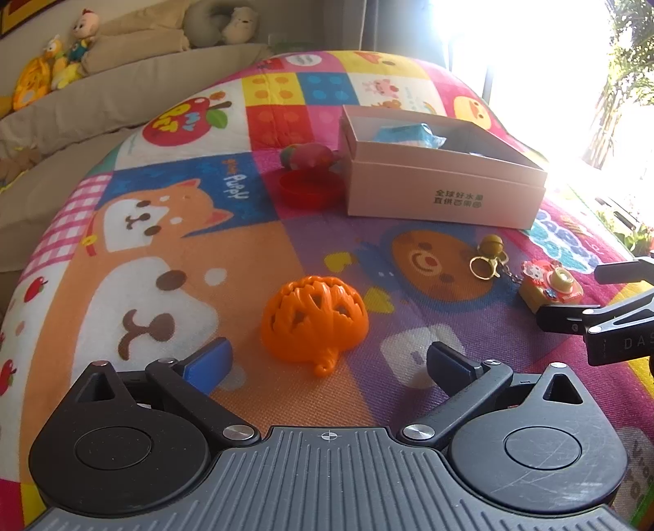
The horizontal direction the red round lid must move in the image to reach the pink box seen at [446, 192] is right.
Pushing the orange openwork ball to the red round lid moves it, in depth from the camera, farther
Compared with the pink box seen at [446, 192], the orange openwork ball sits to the left in the photo.
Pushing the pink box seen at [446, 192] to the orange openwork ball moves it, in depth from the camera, closer
